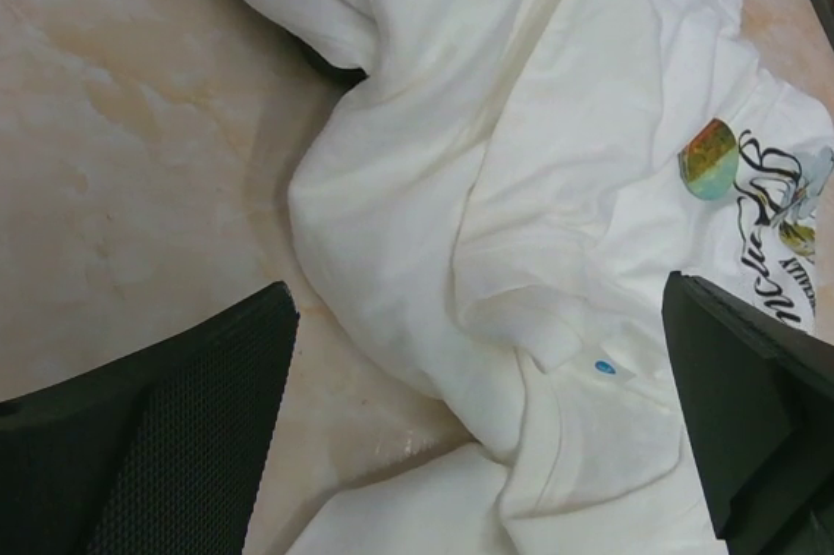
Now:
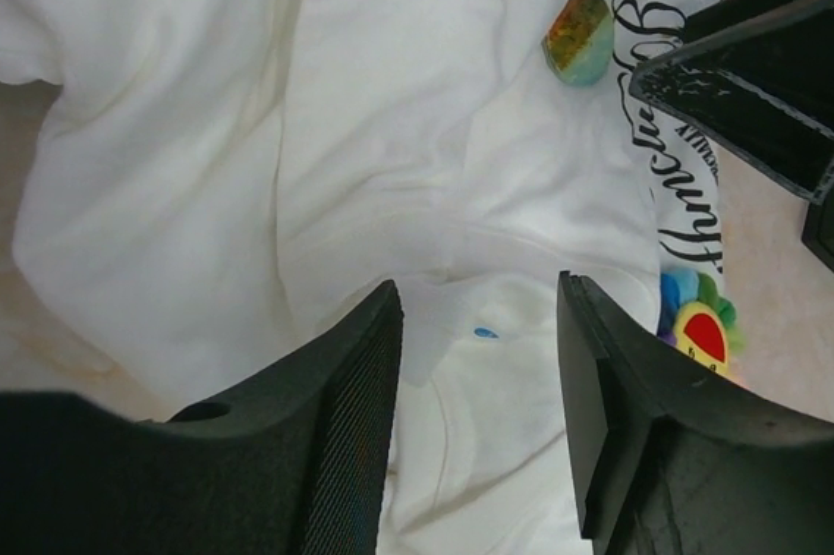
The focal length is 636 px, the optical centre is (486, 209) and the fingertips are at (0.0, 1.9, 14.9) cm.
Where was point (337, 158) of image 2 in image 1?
[520, 190]
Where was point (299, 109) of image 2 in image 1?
[502, 145]
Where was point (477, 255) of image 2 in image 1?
[606, 300]
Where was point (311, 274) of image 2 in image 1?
[480, 269]
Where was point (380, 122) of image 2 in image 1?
[557, 172]
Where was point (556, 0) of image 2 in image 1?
[697, 122]
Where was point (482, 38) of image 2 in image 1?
[642, 129]
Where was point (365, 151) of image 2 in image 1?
[542, 191]
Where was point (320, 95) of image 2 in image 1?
[519, 139]
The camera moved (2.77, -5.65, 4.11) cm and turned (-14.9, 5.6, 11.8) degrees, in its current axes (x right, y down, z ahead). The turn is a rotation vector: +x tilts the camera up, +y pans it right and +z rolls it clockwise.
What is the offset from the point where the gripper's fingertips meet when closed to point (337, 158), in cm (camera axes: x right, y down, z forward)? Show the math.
Match in image 1: (520, 190)
Lens distortion: small
Corrected for the turn = (520, 190) rotated by (14.9, -5.6, -11.8) degrees = (436, 20)
Parallax in y = 20 - 158 = -138 px
Pixels from centre = 20 - 209 = -189 px
Depth = (focal length * move down - pixels from centre * move ahead) / parallax = (636 * (-5.65) - (-189) * 4.11) / (-138) = (-3593.4 - (-776.79)) / (-138) = -2816.61 / (-138) = 20.4 cm
Right of the camera = (x - centre x) * depth / focal length = (337 - 486) * 20.4 / 636 = -4.8 cm
Down from the camera = (y - centre y) * depth / focal length = (158 - 209) * 20.4 / 636 = -1.6 cm
Offset = (right, down, depth) - fingertips = (-4.8, -1.6, 20.4) - (0.0, 1.9, 14.9) = (-4.8, -3.5, 5.5) cm
Would closing now pinch that exact spot? no
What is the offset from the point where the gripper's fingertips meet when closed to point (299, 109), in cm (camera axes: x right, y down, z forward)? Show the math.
Match in image 1: (502, 145)
Lens distortion: small
Corrected for the turn = (502, 145) rotated by (14.9, -5.6, -11.8) degrees = (407, -26)
Parallax in y = -26 - 109 = -135 px
Pixels from centre = -26 - 209 = -235 px
Depth = (focal length * move down - pixels from centre * move ahead) / parallax = (636 * (-5.65) - (-235) * 4.11) / (-135) = (-3593.4 - (-965.85)) / (-135) = -2627.55 / (-135) = 19.5 cm
Right of the camera = (x - centre x) * depth / focal length = (299 - 486) * 19.5 / 636 = -5.7 cm
Down from the camera = (y - centre y) * depth / focal length = (109 - 209) * 19.5 / 636 = -3.1 cm
Offset = (right, down, depth) - fingertips = (-5.7, -3.1, 19.5) - (0.0, 1.9, 14.9) = (-5.7, -5.0, 4.6) cm
Would closing now pinch that exact spot? no
